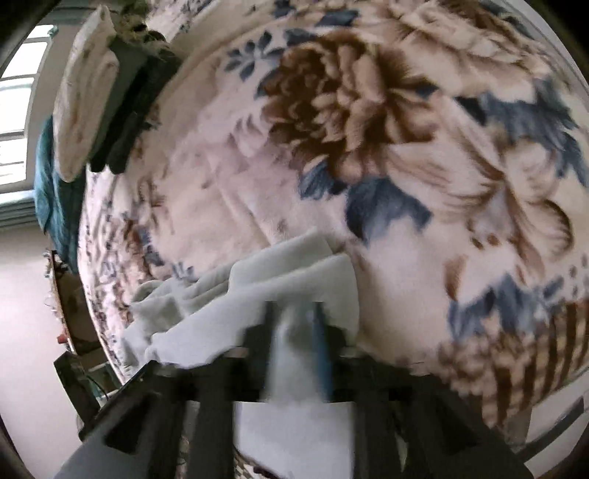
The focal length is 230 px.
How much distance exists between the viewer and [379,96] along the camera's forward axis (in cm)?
14.3

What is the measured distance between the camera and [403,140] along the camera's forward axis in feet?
0.467

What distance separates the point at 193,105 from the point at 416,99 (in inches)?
10.92

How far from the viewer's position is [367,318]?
0.571 feet

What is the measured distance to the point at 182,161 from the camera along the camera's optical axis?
26.3 centimetres

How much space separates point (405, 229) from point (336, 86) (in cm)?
13.7

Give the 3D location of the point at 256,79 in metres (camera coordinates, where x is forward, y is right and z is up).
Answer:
(0.194, -0.040, 0.190)

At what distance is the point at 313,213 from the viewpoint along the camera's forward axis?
0.613ft

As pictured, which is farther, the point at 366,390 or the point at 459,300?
the point at 459,300

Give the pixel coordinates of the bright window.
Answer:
[17, 122]

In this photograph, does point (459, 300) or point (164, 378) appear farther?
point (459, 300)

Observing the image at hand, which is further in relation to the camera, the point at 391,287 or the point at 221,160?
the point at 221,160

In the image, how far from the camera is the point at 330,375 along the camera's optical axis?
74 millimetres

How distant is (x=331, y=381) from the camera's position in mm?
71

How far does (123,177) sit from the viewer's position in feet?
1.287

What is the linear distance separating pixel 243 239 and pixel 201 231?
0.069 meters

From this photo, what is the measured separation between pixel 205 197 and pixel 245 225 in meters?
0.071

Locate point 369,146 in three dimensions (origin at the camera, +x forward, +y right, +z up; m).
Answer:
(0.156, 0.061, 0.082)
